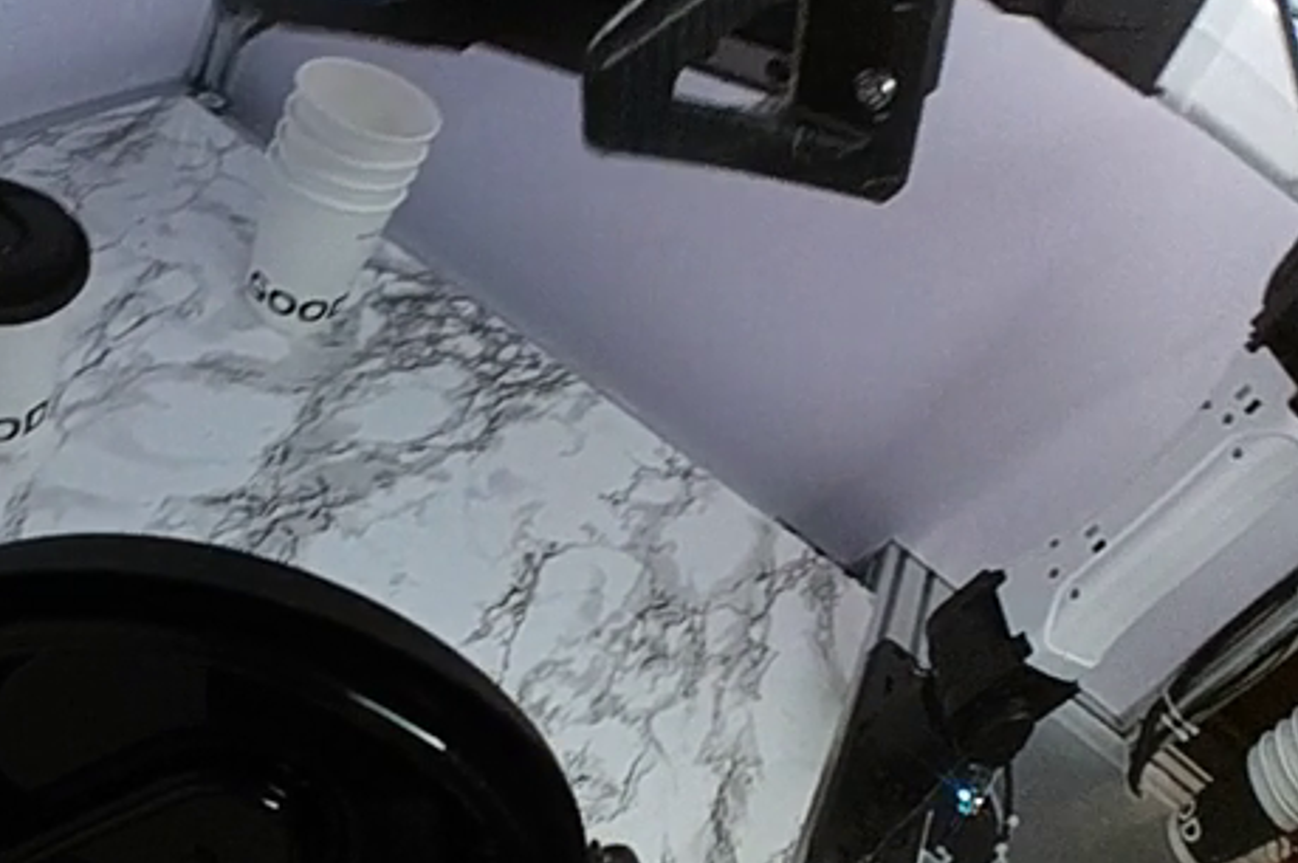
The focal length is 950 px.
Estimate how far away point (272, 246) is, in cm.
56.1
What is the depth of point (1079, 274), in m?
0.58
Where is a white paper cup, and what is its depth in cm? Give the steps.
Location: (314, 243)
Endpoints: (255, 238), (359, 274)
Size in the image = sqrt((359 - 255)^2 + (274 - 238)^2) = 110 px
Real size: about 6.8 cm
Distance from the camera = focal length * real size / size in the image = 950 * 6.8 / 110 = 58.7 cm
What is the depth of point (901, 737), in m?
0.51
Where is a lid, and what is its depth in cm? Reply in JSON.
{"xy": [125, 788], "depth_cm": 9.1}
